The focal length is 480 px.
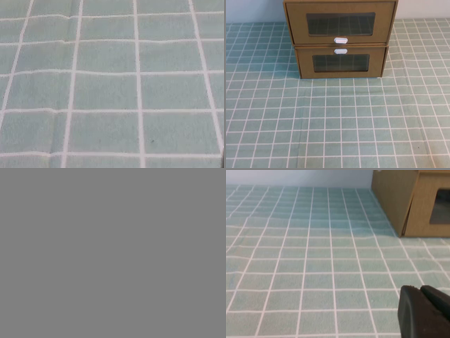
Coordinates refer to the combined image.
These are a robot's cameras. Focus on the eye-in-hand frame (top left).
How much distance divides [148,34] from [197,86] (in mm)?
71

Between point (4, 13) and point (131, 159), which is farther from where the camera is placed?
point (4, 13)

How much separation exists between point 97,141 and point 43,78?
7.5cm

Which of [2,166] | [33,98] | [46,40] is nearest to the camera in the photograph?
[2,166]

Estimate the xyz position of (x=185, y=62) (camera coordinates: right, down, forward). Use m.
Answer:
(0.054, -0.016, 0.362)

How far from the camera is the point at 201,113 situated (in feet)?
1.054

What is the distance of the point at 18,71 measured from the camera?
0.360 metres

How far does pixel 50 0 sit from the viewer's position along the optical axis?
437mm

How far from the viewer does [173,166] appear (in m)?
0.287

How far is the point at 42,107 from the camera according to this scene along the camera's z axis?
32.9cm

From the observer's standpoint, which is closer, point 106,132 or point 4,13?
point 106,132

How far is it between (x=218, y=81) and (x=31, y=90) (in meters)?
0.131

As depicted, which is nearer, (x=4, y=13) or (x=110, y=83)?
(x=110, y=83)

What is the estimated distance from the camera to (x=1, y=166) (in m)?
0.290

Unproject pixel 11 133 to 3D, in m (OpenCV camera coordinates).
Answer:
(-0.065, 0.032, 0.311)

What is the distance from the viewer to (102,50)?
37.7cm

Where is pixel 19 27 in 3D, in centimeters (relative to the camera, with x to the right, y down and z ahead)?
(-7.8, -4.8, 40.4)

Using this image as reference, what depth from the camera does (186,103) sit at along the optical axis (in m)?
0.328

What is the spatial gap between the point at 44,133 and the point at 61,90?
0.042 m

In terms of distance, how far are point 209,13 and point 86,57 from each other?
11.5 centimetres

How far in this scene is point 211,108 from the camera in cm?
32.4

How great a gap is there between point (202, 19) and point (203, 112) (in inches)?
4.34

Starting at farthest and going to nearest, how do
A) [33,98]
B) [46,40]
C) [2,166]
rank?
[46,40] → [33,98] → [2,166]
